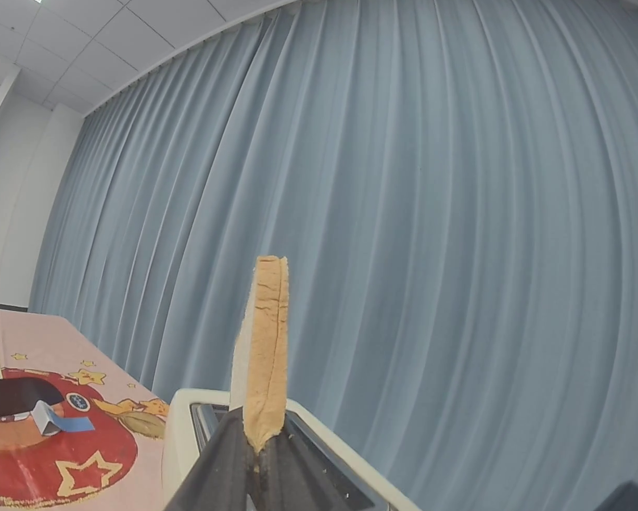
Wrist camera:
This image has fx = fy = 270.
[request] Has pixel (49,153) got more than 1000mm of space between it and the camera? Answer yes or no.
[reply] yes
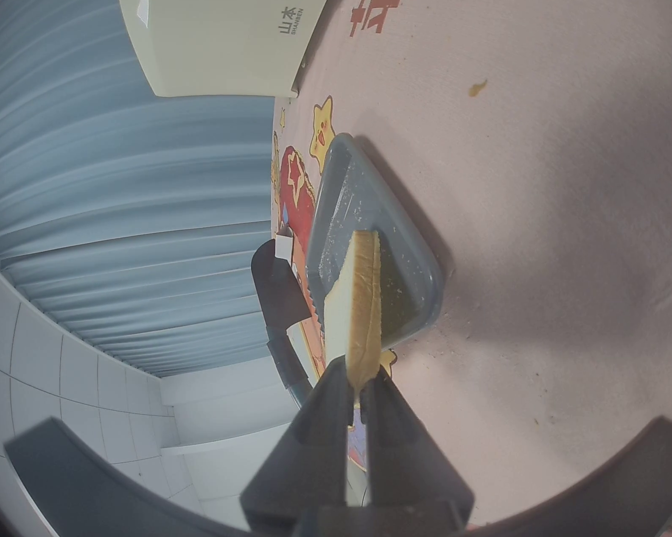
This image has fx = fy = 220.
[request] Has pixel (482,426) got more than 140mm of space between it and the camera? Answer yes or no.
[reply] no
